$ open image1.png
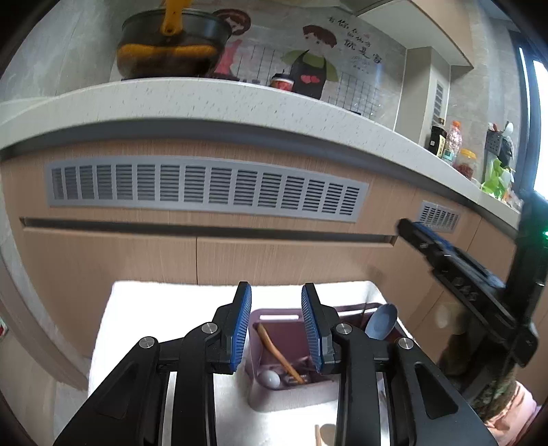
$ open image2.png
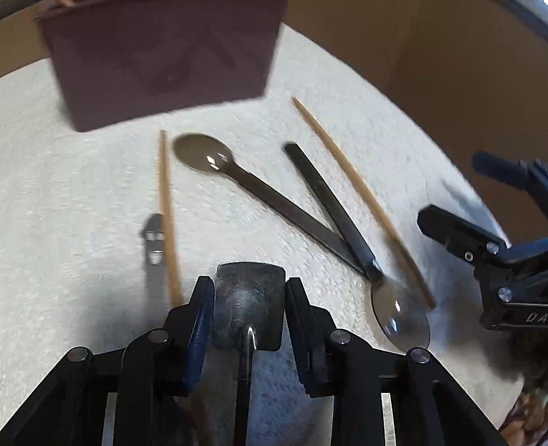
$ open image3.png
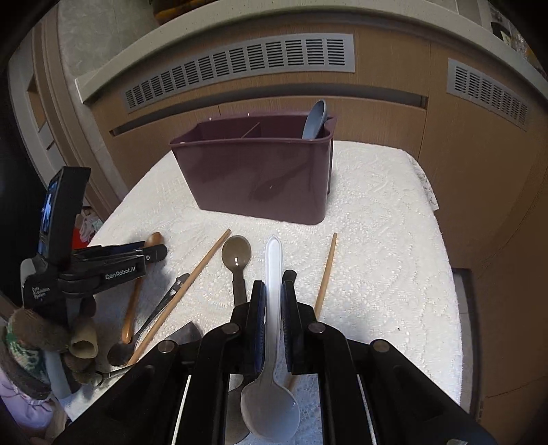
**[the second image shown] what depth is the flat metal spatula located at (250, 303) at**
11.1 cm.

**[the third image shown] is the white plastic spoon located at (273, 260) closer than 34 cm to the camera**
Yes.

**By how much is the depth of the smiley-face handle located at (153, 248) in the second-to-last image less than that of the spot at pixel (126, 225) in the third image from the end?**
15.2 cm.

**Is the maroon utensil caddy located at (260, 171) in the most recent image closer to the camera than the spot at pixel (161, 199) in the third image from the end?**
Yes.

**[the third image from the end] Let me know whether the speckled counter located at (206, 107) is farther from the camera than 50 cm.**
No.

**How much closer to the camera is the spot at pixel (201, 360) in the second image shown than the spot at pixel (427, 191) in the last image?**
27.6 cm.

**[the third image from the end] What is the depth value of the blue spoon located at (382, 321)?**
22.9 cm.

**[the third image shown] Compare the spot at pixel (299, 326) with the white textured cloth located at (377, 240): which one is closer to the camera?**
The spot at pixel (299, 326).

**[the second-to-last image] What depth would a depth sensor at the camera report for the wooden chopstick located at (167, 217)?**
14.8 cm.

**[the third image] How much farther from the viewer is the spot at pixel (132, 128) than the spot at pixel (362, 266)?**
28.8 cm.

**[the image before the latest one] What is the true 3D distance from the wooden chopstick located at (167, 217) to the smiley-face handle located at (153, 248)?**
2.1 cm.

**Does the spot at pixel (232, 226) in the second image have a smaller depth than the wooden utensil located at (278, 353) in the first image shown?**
Yes.

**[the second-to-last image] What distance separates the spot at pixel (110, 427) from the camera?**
8.4 cm.

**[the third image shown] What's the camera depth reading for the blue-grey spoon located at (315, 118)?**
20.4 cm.

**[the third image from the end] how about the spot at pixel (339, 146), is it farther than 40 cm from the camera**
No.

